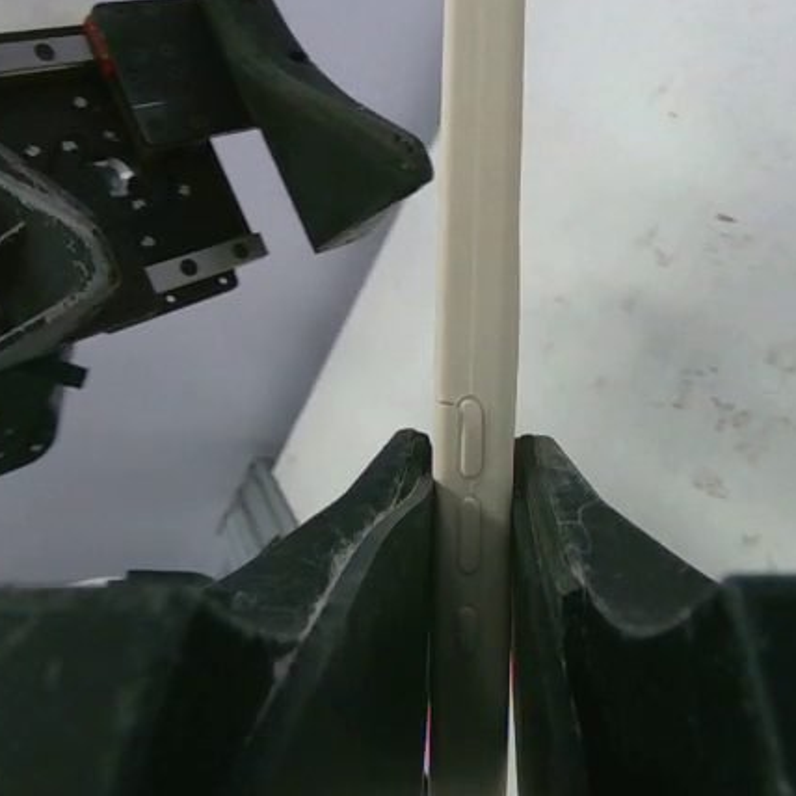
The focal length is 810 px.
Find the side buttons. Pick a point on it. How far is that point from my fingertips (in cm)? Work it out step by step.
Where the fingertips would meet: pixel (472, 447), depth: about 14.9 cm
Side buttons: pixel (465, 432), depth: about 11.2 cm
Ahead = object depth - fingertip depth = 11.2 - 14.9 = -3.7 cm
Right of the fingertips: about 0.0 cm
Down from the fingertips: about -0.7 cm
Distance = sqrt(ahead^2 + right^2 + down^2) = sqrt((-3.7)^2 + 0.0^2 + (-0.7)^2) = 3.8 cm
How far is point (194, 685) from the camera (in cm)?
3.2
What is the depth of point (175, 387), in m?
0.756
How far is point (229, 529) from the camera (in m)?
0.801
